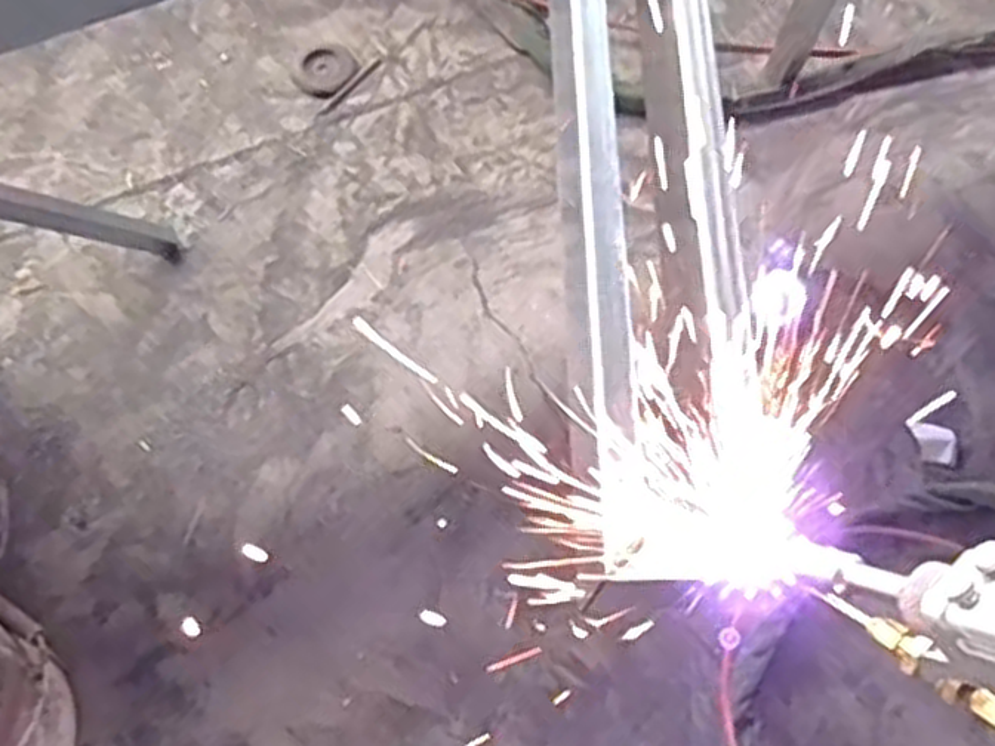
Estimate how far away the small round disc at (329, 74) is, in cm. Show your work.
Edge pixels: (301, 90), (347, 48)
Actual size ≈ 9.6 cm
Size in pixels = sqrt((347 - 301)^2 + (90 - 48)^2) = 62 px
Focal length ≈ 1030 px
Depth = focal length * actual size / size in pixels = 1030 * 9.6 / 62 = 159.5 cm
